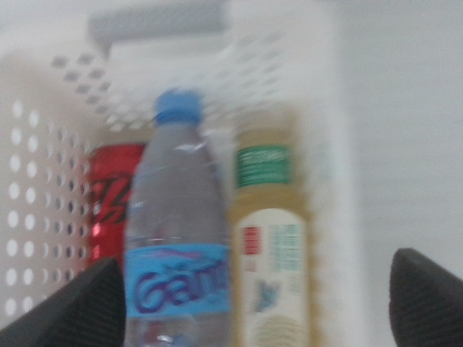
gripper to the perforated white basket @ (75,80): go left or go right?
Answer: left
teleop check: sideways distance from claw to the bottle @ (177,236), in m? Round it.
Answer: left by 0.04 m
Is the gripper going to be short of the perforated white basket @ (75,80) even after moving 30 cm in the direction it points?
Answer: no
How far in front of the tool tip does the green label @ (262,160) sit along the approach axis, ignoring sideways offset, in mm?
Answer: approximately 165 mm
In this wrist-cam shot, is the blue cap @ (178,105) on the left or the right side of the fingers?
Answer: left
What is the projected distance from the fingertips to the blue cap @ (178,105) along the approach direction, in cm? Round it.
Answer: approximately 17 cm
